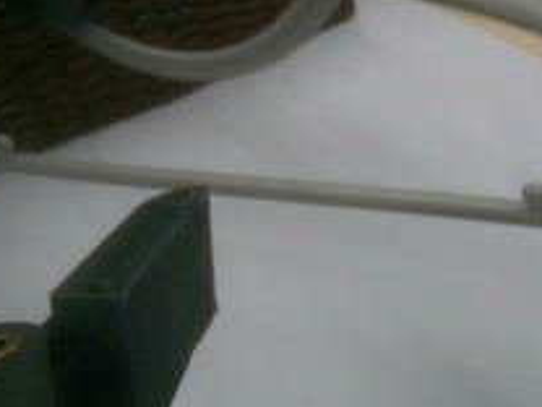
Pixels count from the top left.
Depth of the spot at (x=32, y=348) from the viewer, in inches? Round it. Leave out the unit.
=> 3
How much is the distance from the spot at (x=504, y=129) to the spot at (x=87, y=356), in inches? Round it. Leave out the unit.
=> 14
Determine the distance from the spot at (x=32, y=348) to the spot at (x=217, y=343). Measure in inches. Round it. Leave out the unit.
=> 9
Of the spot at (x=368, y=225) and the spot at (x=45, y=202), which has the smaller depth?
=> spot at (x=368, y=225)
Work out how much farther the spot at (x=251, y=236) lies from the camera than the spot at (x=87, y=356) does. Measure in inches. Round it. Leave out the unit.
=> 10
